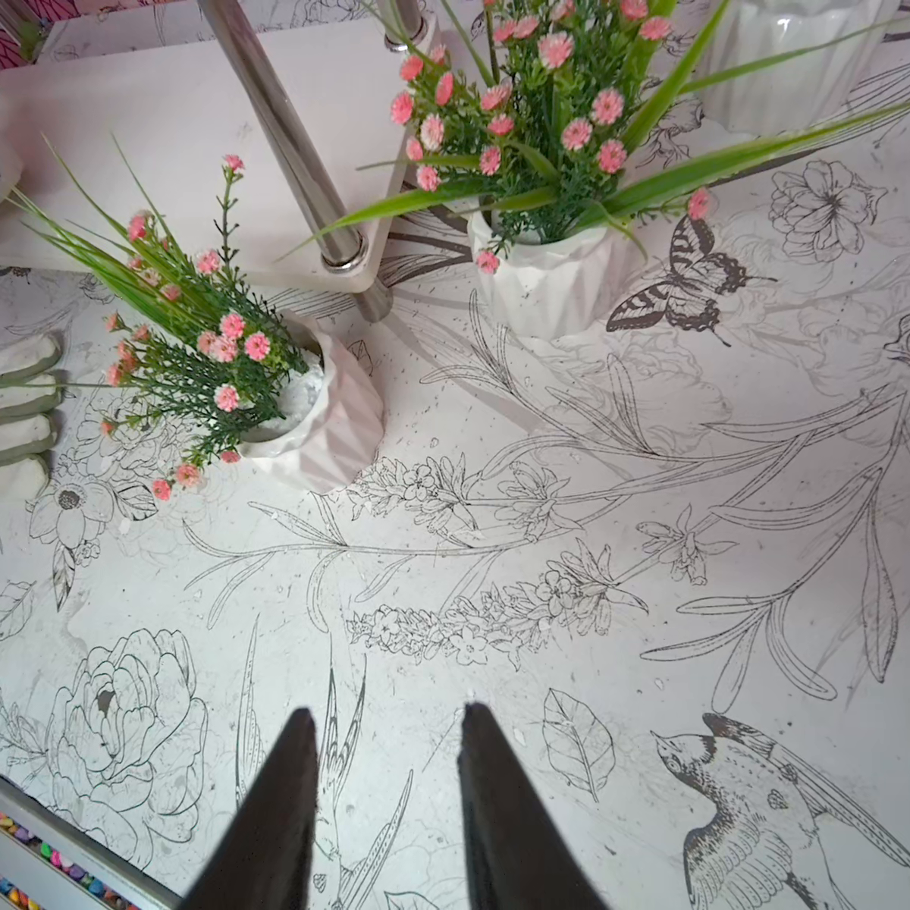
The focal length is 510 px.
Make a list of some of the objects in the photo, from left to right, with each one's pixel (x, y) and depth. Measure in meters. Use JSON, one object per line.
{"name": "white flower pot", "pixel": [341, 434], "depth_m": 0.300}
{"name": "white flower pot", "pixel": [547, 291], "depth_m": 0.280}
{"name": "white flower pot", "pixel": [800, 92], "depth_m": 0.295}

